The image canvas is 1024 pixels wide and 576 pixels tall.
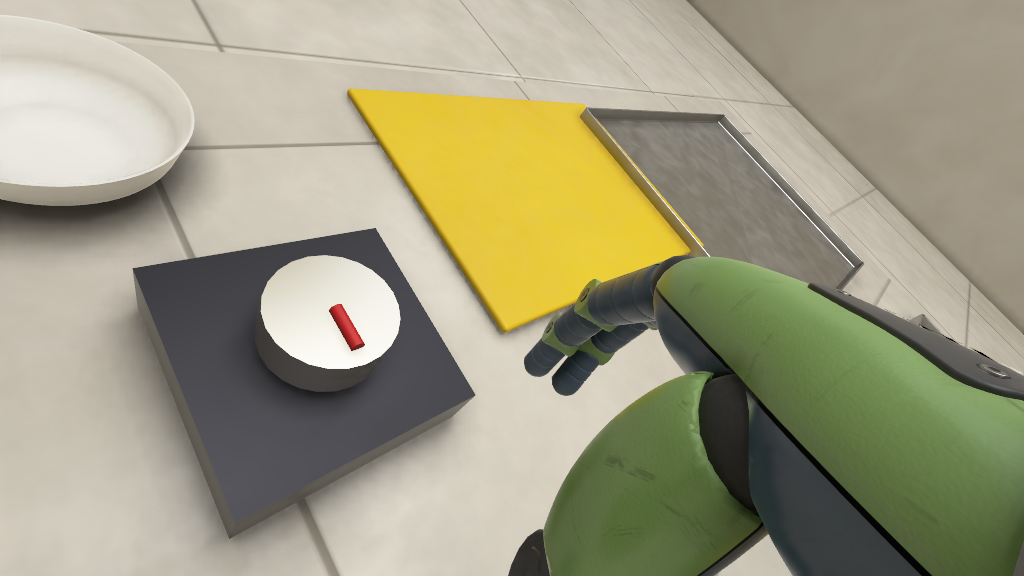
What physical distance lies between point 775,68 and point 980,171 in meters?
1.06

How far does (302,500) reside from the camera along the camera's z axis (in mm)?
322

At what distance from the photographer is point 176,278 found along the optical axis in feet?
1.03

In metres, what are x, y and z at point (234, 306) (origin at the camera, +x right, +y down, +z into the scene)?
(-0.195, 0.013, 0.324)

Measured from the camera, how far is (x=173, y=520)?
283mm

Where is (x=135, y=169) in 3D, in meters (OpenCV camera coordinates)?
(-0.318, -0.100, 0.389)

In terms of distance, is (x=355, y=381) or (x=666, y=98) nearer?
(x=355, y=381)

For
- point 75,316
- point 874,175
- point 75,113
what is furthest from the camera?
point 874,175

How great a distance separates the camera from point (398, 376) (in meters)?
0.35

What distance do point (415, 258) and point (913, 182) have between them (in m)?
2.77

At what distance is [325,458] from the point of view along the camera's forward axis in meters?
0.30

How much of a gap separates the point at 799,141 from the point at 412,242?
2214 mm

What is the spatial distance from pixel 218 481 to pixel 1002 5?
3.07 metres

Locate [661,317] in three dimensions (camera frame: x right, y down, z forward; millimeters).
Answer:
(35, 7, 108)

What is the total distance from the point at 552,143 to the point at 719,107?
998mm

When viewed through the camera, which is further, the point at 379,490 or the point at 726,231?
the point at 726,231

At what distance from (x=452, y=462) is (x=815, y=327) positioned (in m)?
0.36

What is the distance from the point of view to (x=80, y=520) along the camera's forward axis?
0.866ft

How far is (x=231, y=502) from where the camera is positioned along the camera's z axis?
26.2 centimetres

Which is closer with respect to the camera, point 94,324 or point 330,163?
point 94,324

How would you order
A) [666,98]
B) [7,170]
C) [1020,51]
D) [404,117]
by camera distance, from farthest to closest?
[1020,51], [666,98], [404,117], [7,170]

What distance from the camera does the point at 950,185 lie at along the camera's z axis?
2.17 metres

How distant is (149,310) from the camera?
0.972 ft
